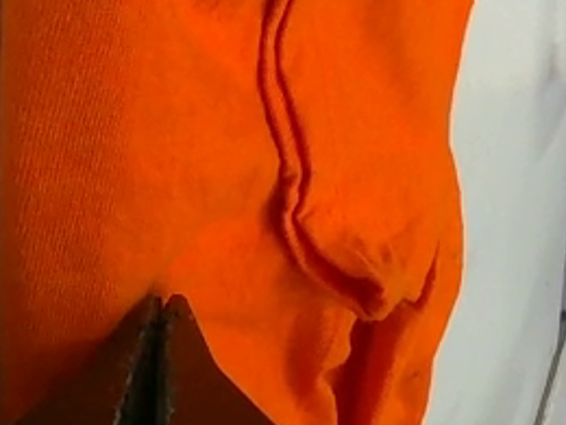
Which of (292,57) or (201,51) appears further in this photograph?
(292,57)

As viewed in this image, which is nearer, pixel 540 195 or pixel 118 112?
pixel 118 112

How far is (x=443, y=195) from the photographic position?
0.259 meters

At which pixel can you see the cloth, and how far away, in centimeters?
[205,73], 14.6 centimeters

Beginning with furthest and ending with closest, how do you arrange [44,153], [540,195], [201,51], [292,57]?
[540,195], [292,57], [201,51], [44,153]

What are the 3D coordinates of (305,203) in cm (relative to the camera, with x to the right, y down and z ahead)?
(0.4, -0.2, 18.3)

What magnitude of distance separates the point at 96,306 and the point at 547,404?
2.512 ft

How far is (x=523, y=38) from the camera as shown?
18.58 inches

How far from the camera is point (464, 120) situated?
37.1cm

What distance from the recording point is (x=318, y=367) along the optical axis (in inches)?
8.09

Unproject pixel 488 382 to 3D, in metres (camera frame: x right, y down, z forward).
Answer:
(0.122, 0.102, 0.524)

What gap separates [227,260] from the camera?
0.166m

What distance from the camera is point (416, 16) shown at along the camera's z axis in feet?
0.715

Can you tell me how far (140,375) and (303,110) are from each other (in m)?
0.085

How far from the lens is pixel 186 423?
91 millimetres

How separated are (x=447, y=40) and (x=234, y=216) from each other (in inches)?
4.86

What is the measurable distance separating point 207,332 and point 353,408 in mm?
83

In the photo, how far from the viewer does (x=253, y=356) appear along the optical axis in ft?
0.601
